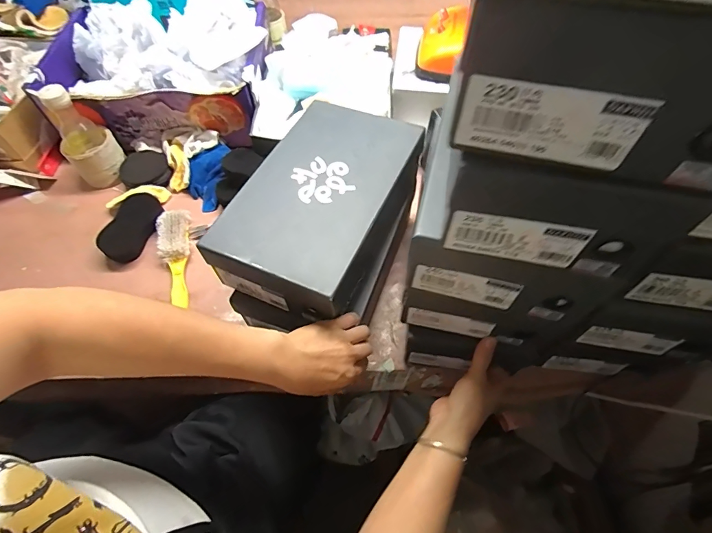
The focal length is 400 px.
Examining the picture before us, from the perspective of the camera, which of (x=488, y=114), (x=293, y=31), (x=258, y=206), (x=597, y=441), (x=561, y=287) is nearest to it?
(x=488, y=114)

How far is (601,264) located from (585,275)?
1.9cm

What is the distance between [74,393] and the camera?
60.4 centimetres

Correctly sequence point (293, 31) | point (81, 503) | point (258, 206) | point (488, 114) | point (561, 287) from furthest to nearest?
point (293, 31), point (258, 206), point (561, 287), point (81, 503), point (488, 114)

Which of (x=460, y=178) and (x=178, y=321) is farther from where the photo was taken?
(x=178, y=321)

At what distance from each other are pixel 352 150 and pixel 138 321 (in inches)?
13.31

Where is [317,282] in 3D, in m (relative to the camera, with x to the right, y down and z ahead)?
(-0.042, 0.018, 0.435)

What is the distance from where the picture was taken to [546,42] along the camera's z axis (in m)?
0.20

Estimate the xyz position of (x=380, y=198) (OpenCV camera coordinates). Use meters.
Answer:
(0.030, -0.084, 0.496)

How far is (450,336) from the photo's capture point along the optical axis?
50.2 centimetres

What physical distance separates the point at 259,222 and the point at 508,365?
375mm

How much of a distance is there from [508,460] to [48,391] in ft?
2.81

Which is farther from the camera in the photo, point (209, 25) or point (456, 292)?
point (209, 25)

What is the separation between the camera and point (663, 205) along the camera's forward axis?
25.9 centimetres

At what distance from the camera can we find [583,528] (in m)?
0.81

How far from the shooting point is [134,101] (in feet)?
2.33

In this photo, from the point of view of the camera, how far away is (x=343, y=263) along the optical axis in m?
0.45

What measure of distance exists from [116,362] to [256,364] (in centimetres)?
12.0

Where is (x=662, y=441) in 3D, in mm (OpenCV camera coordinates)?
(504, 288, 656)

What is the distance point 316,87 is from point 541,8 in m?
0.70

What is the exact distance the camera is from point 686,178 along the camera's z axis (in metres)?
0.24

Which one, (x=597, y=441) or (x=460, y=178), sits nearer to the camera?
(x=460, y=178)

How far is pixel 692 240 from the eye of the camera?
343 millimetres
